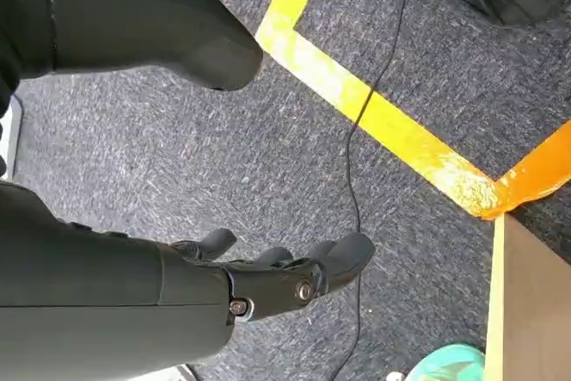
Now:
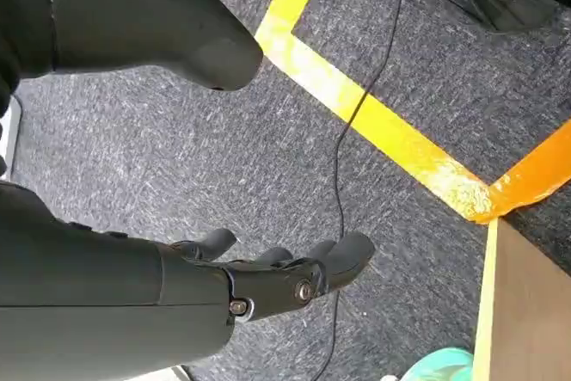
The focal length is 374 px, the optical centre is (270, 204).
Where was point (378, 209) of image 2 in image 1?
[383, 206]
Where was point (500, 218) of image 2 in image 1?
[507, 214]
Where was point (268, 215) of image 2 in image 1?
[272, 213]
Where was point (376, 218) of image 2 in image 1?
[380, 215]
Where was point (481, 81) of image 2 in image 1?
[487, 75]
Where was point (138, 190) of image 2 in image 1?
[140, 189]
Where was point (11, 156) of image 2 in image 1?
[13, 156]
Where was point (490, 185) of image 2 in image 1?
[496, 180]
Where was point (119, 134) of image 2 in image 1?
[120, 133]
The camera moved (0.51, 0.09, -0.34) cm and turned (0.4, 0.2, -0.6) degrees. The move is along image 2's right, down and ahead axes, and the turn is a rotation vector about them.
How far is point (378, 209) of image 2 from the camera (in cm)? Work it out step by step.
Same point in image 1: (383, 206)
Lens distortion: small
With the camera's turn undone = (383, 206) rotated by (-0.4, -0.2, 0.6) degrees = (382, 210)
Disparity in x = 382 − 378 = 4 px, too small to triangulate
Depth ≈ 64.0 cm
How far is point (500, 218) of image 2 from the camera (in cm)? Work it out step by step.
Same point in image 1: (507, 214)
Lens distortion: small
With the camera's turn undone = (507, 214) rotated by (-0.4, -0.2, 0.6) degrees = (505, 219)
Disparity in x = 505 − 500 = 5 px, too small to triangulate
Depth ≈ 54.1 cm
